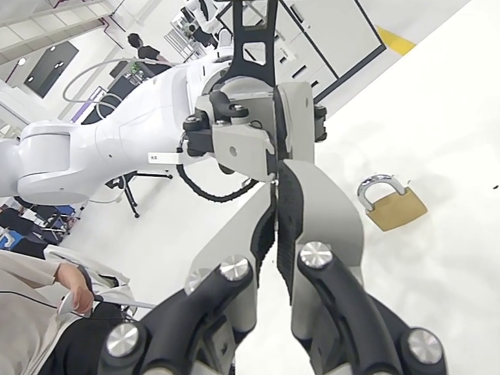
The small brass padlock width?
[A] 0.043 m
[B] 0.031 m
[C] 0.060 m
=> A
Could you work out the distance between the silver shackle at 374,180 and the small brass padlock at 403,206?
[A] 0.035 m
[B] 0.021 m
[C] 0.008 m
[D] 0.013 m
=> A
